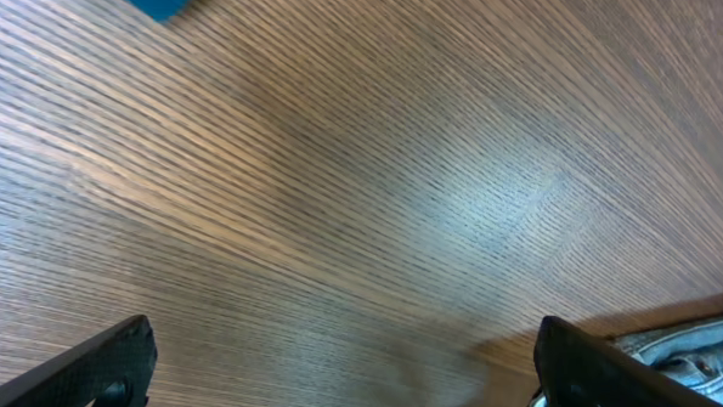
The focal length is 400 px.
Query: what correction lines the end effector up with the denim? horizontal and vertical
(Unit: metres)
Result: Right by 0.236 m, then down by 0.142 m.
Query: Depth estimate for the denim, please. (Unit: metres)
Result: 0.270 m.
